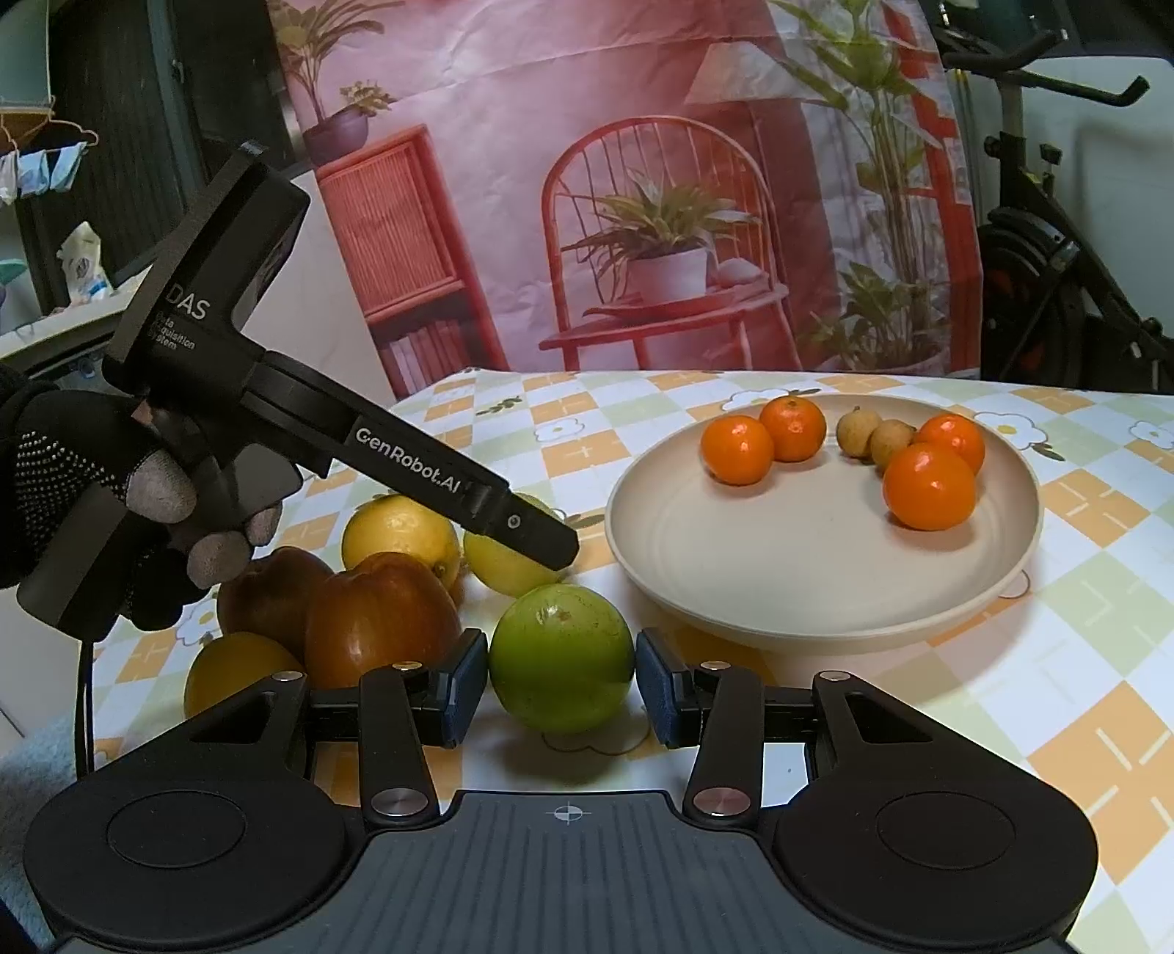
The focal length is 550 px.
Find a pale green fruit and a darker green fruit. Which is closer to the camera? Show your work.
Pale green fruit: pixel (507, 569), depth: about 24.1 cm
Darker green fruit: pixel (562, 657), depth: about 12.6 cm
Comparison: 12.6 < 24.1
Closer: darker green fruit
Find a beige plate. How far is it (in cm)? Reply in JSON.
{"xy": [771, 573], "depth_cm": 20.9}
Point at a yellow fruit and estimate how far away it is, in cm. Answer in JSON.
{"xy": [235, 672], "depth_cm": 17.0}
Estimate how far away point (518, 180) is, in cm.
76.8
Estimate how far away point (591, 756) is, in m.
0.164
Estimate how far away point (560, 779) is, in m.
0.158
